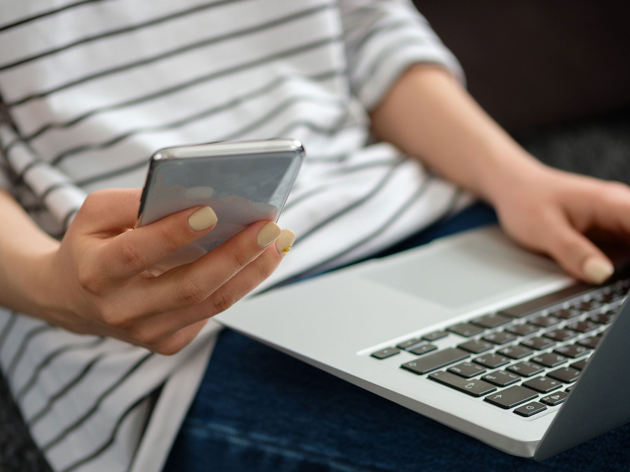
**distance from camera to the black keyboard key seen at (546, 300)?
1. 35.7 cm
2. 11.2 cm
3. 63.8 cm
4. 20.0 cm**
3. 63.8 cm

